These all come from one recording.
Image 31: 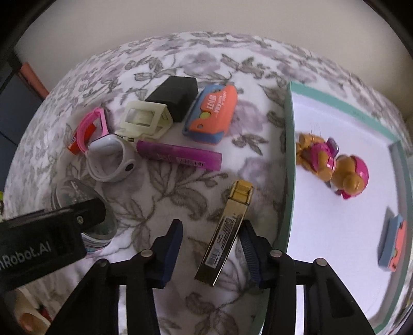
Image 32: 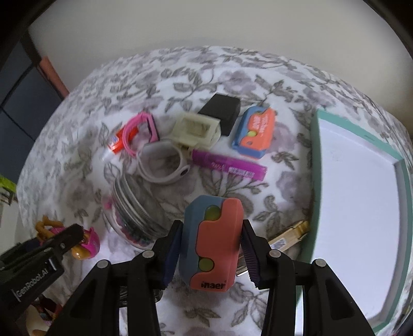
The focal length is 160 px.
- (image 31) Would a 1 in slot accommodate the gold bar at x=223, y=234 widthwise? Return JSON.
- {"answer": true}
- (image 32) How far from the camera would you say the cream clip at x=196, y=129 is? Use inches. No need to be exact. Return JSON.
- {"answer_in": 7}
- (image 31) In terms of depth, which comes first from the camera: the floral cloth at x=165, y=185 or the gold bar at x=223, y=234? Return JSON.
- {"answer": "gold bar"}
